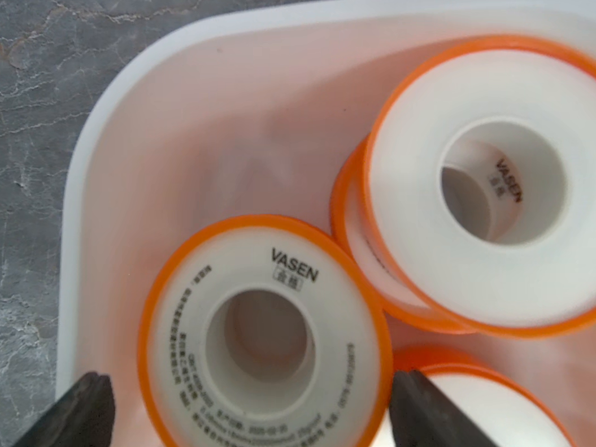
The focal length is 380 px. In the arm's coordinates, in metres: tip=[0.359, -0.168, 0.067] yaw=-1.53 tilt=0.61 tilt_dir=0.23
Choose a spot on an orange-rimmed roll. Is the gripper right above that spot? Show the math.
Orange-rimmed roll: at (239, 283)
Going straight down, the gripper lands at: (257, 363)
Gap right in the image ≈ -0.004 m
Gap up in the image ≈ 0.022 m
Image right, in the arm's axes = (cos(yaw), sin(yaw)) = (cos(-1.53), sin(-1.53)) = (0.041, -0.999)
Image up, in the arm's axes = (-sin(yaw), cos(yaw)) = (0.999, 0.041)
Move = gap right * image right + gap up * image up = -0.004 * (0.041, -0.999) + 0.022 * (0.999, 0.041) = (0.022, 0.005) m
Goal = tip + move = (0.359, -0.168) + (0.022, 0.005) = (0.381, -0.163) m
Length of the move = sqrt(0.022^2 + 0.005^2) = 0.023 m
Lined up (within 0.02 m)? 0.023 >= 0.02, so no
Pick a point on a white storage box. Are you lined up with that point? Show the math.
White storage box: at (281, 127)
Going straight down, the gripper lands at: (257, 363)
Gap right in the image ≈ 0.006 m
Gap up in the image ≈ 0.074 m
Image right, in the arm's axes = (cos(yaw), sin(yaw)) = (cos(-1.53), sin(-1.53)) = (0.041, -0.999)
Image up, in the arm's axes = (-sin(yaw), cos(yaw)) = (0.999, 0.041)
Move = gap right * image right + gap up * image up = 0.006 * (0.041, -0.999) + 0.074 * (0.999, 0.041) = (0.074, -0.003) m
Goal = tip + move = (0.359, -0.168) + (0.074, -0.003) = (0.433, -0.171) m
Length of the move = sqrt(0.074^2 + (-0.003)^2) = 0.074 m
Lined up (within 0.02 m)? 0.074 >= 0.02, so no
